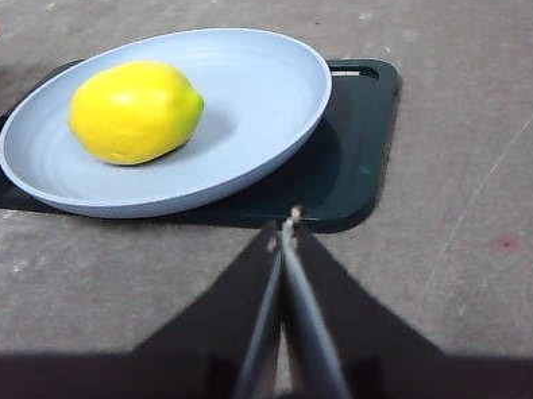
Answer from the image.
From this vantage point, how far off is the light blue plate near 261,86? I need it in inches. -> 16.1 in
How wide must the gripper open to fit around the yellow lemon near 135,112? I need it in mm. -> 71 mm
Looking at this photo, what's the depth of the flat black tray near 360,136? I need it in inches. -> 14.0 in
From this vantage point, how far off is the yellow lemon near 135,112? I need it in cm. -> 33.1 cm
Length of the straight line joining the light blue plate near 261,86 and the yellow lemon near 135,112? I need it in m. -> 0.103 m
